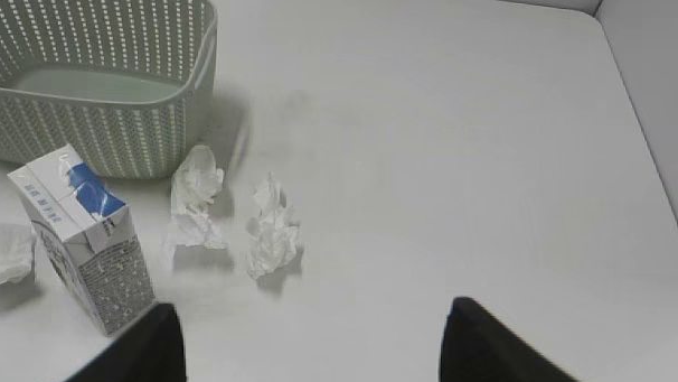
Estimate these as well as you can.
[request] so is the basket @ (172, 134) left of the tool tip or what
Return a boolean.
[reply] true
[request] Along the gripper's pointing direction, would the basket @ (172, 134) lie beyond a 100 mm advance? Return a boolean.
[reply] true
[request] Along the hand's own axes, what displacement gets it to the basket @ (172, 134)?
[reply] 97 mm to the left, 26 mm down and 286 mm forward
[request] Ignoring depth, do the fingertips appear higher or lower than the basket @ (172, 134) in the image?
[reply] lower
